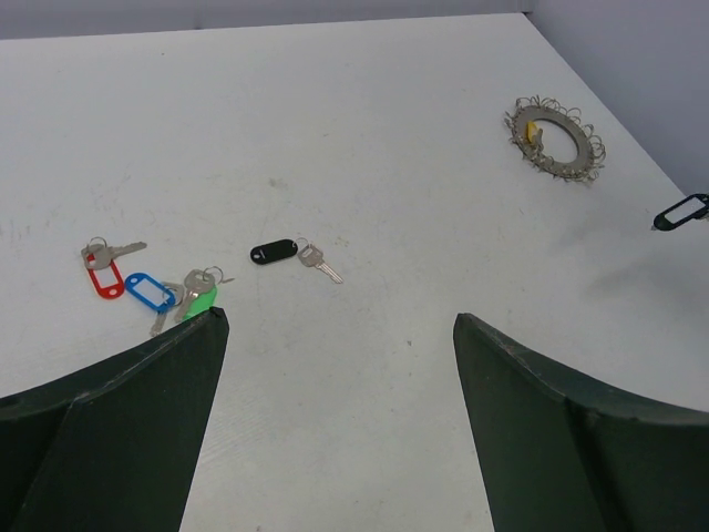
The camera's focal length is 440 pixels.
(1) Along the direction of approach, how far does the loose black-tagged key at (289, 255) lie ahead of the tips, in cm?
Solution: 20.6 cm
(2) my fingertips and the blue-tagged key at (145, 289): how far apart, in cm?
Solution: 29.1 cm
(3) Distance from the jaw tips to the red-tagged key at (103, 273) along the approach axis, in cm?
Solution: 15.4 cm
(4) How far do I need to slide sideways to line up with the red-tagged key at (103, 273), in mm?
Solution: Left by 216 mm
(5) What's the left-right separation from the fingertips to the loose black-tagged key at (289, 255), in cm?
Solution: Left by 6.1 cm
